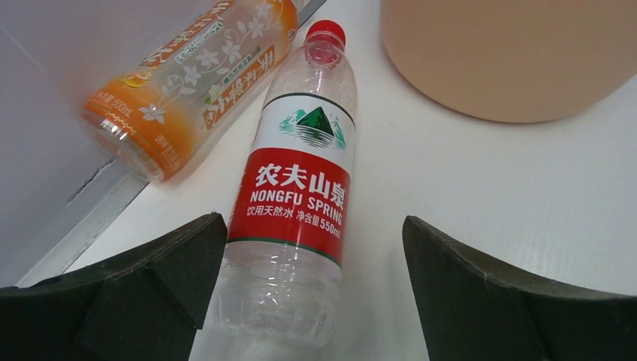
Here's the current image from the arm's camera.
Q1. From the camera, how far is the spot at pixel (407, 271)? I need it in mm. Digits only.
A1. 199

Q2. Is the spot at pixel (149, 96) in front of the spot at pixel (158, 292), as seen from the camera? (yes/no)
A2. No.

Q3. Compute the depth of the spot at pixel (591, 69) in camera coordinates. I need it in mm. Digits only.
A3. 201

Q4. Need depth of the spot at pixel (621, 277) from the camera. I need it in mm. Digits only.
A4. 196

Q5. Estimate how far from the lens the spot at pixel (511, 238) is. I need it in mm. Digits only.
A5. 209

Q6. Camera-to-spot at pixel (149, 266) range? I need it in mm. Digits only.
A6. 86

